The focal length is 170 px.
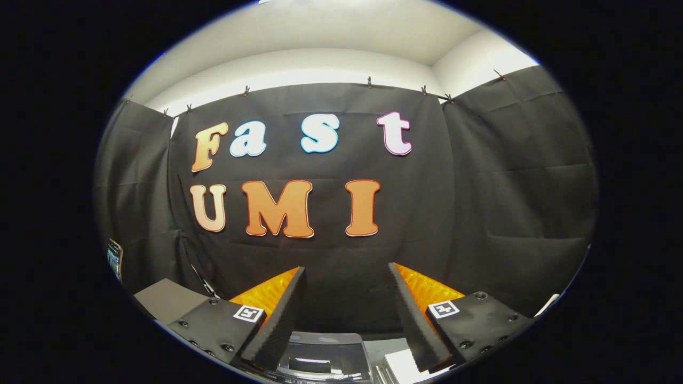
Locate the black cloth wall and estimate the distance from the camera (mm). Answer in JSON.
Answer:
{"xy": [331, 256], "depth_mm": 887}

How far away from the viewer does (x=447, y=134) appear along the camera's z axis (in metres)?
0.894

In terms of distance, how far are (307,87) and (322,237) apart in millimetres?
1048

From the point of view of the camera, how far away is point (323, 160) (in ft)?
2.869

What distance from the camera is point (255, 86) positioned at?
2.920 feet

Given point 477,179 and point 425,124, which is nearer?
point 477,179

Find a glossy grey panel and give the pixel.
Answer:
(320,354)

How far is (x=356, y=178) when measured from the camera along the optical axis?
88.4 centimetres

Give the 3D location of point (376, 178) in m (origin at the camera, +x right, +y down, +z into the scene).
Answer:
(0.160, -0.121, 0.888)

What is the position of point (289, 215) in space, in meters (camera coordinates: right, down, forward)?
(-0.292, 0.098, 0.875)

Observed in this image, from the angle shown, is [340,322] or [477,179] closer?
[477,179]

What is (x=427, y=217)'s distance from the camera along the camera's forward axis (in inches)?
34.85

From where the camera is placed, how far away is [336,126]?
876mm

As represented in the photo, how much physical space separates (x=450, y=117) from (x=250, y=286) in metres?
1.849

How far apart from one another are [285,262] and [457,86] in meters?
1.891

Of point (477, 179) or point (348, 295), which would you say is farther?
point (348, 295)

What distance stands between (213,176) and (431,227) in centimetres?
133.6

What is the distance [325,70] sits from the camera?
927mm

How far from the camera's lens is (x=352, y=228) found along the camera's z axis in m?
0.887
